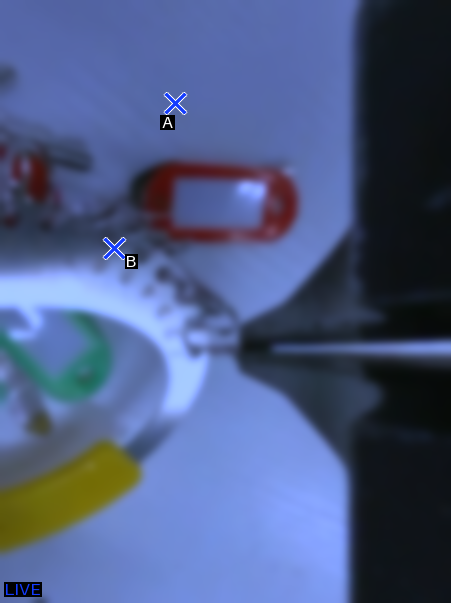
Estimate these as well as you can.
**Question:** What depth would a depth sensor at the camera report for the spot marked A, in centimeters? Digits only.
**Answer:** 15.9

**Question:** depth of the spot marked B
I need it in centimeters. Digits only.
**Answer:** 13.5

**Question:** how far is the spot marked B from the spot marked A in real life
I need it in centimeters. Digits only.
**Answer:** 5.0

